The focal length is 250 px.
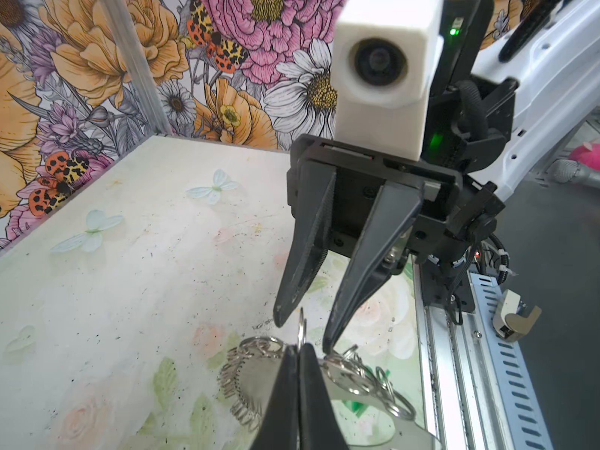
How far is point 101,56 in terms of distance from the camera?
1.949ft

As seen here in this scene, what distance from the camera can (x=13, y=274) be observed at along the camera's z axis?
0.427 m

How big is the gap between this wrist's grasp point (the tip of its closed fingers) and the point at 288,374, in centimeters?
1.8

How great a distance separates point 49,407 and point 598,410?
641 millimetres

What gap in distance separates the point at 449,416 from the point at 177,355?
1.121 ft

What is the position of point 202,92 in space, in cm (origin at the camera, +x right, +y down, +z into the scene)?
(-27.2, -34.5, 69.3)

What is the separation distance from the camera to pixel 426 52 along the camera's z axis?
0.284 ft

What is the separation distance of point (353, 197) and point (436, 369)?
29.9 cm

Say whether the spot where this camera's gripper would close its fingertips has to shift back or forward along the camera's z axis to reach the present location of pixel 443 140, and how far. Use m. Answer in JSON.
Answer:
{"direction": "forward", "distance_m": 0.121}

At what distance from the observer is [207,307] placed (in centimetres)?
38.5

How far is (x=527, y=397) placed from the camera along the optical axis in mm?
309

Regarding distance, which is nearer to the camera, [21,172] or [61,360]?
[61,360]

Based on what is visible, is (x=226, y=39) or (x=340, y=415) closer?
(x=340, y=415)

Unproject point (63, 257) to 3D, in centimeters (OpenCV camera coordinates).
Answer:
(-41.9, 5.4, 44.8)

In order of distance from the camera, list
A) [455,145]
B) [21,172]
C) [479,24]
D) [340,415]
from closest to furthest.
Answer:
[479,24] → [455,145] → [340,415] → [21,172]

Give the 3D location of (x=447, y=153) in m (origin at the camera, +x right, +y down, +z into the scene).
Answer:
(0.129, -0.058, 0.219)

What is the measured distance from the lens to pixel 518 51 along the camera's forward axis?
235mm

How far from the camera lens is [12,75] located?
17.66 inches

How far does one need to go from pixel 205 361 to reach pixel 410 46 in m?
0.373

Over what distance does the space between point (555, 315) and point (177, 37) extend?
90.6 cm

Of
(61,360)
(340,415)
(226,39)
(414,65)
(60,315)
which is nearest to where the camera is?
(414,65)

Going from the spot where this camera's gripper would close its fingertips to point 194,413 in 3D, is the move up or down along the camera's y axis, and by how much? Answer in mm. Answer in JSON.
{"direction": "down", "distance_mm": 157}

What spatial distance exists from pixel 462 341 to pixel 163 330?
16.39 inches

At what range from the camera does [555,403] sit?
30.5 cm

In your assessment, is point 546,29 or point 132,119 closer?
point 546,29

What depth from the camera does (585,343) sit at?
346 millimetres

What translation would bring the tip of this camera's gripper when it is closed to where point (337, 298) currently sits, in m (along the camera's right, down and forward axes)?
(0.016, -0.019, 0.012)
